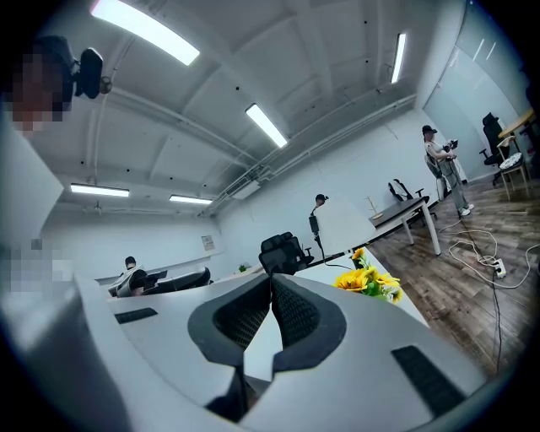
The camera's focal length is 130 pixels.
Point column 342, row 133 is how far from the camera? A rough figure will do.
2.63m.
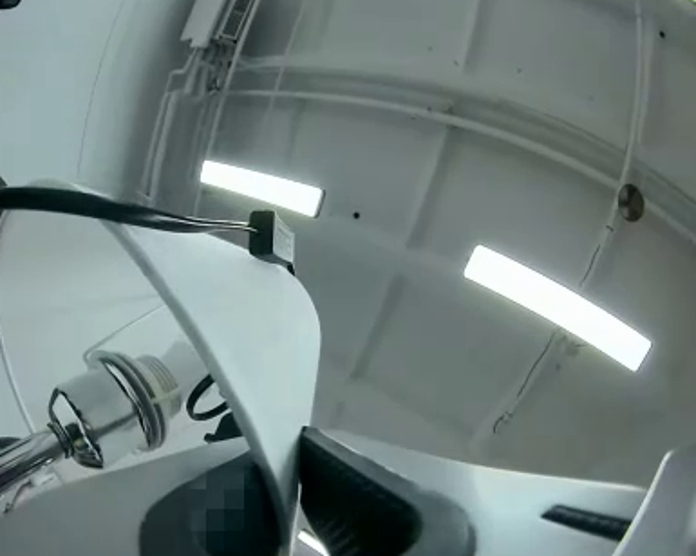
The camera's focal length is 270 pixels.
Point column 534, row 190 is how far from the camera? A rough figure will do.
2.07m.
